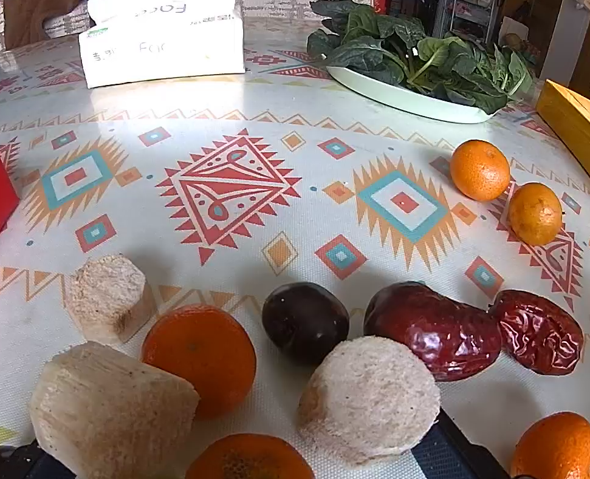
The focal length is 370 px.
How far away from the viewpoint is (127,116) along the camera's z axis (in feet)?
0.789

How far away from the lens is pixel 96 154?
20.5cm

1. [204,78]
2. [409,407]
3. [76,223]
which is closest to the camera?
[409,407]

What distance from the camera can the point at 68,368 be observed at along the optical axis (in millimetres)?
69

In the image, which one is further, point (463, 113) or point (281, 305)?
point (463, 113)

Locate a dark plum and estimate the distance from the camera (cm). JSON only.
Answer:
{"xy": [305, 322], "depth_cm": 11.0}

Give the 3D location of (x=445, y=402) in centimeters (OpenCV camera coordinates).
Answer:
(5.5, 5.5, 11.6)

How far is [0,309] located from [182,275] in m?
0.085

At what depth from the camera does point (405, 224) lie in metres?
0.179

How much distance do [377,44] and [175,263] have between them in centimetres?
23.4

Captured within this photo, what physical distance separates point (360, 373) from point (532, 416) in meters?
0.088

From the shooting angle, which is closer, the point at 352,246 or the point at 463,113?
the point at 352,246

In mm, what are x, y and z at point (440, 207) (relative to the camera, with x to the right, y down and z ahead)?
(79, -19, 192)

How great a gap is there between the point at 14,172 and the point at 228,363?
20.9cm

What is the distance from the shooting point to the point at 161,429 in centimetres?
7.2

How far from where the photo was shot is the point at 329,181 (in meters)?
0.196

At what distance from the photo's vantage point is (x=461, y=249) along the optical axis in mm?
171

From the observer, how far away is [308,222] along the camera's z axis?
172 mm
